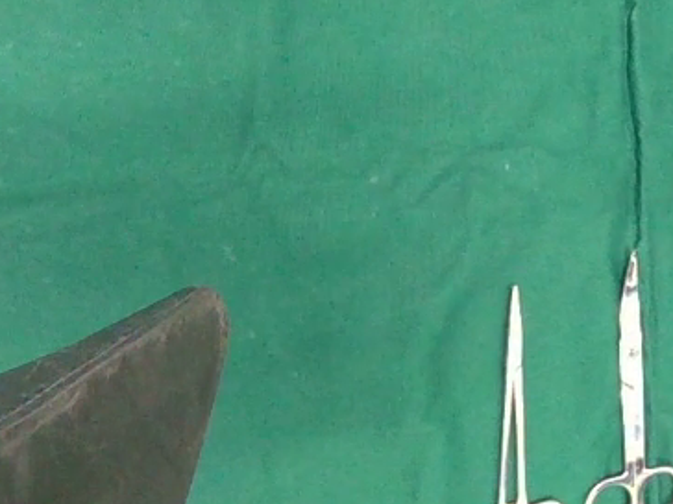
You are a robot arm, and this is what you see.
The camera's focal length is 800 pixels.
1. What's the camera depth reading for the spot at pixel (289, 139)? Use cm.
about 30.0 cm
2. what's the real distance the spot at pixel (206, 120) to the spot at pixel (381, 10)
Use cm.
about 7.7 cm
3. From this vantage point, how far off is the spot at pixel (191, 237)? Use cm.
about 29.7 cm
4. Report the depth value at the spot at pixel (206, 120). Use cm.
about 29.1 cm
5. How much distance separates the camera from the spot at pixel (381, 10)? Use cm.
about 30.0 cm
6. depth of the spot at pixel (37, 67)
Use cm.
about 27.5 cm
